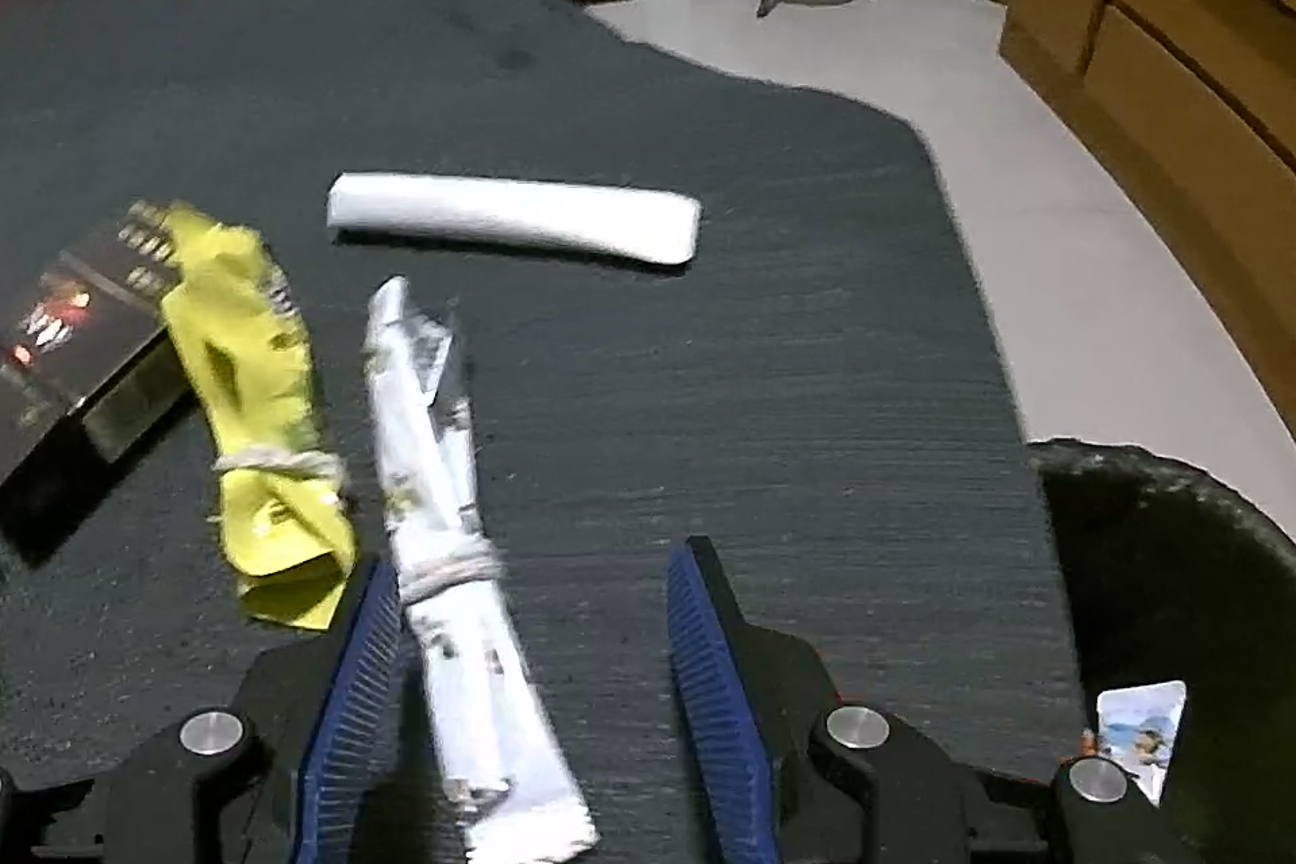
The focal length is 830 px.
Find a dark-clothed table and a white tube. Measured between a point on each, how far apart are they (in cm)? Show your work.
Dark-clothed table: at (654, 409), depth: about 16.7 cm
White tube: at (515, 219), depth: about 19.9 cm
Difference across the image: about 5.3 cm
Depth difference = 19.9 - 16.7 = 3.2 cm
Straight-line distance = sqrt(difference across the image^2 + depth difference^2) = sqrt(5.3^2 + 3.2^2) = 6.2 cm
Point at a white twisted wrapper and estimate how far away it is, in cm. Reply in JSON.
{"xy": [453, 541], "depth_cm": 13.7}
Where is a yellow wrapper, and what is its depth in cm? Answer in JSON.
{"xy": [257, 390], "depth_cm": 15.1}
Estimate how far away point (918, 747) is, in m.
0.071
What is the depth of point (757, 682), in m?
0.085
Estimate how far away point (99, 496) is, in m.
0.161
